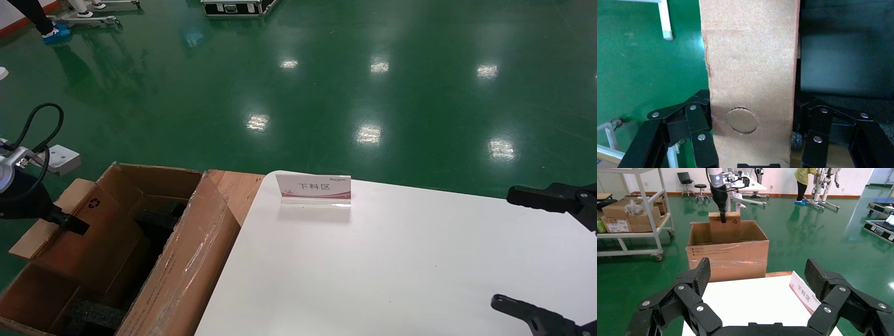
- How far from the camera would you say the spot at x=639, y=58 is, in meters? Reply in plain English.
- Approximately 1.42m.
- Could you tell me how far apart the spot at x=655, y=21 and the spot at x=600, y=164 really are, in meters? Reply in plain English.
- ~0.99m
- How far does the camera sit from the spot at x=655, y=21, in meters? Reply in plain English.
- 1.24m or so.
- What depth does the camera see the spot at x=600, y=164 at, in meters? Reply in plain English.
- It's 1.17m away.
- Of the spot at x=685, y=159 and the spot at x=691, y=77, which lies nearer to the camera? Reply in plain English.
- The spot at x=691, y=77, by the look of it.
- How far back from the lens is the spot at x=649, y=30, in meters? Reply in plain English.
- Around 1.28m.
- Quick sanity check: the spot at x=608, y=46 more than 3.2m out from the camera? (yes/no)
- no
